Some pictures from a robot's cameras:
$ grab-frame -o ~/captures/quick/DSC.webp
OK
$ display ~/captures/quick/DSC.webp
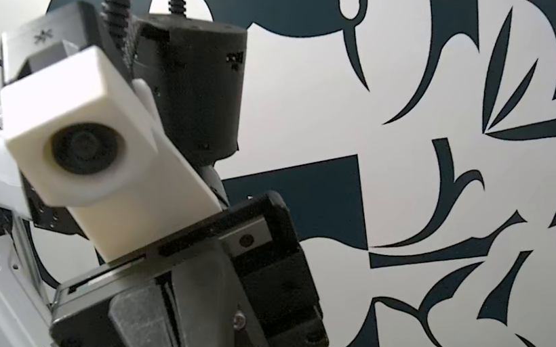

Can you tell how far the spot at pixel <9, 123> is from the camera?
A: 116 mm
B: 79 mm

A

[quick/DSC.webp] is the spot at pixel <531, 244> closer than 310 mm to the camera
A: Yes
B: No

B

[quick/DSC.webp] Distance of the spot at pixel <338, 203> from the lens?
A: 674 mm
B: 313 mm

A

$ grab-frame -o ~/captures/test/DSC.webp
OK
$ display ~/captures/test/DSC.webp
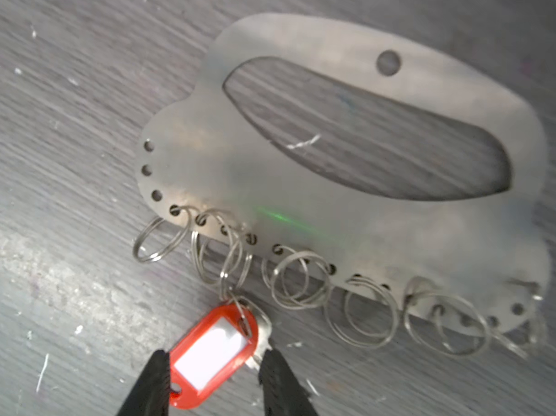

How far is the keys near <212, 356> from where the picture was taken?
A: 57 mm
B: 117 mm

B

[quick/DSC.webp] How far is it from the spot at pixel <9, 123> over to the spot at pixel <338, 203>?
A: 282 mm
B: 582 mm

B

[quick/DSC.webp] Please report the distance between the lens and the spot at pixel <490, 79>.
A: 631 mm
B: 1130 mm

A

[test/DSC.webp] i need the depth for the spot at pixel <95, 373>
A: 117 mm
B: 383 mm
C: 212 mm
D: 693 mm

A

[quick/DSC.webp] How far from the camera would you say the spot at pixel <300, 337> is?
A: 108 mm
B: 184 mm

B

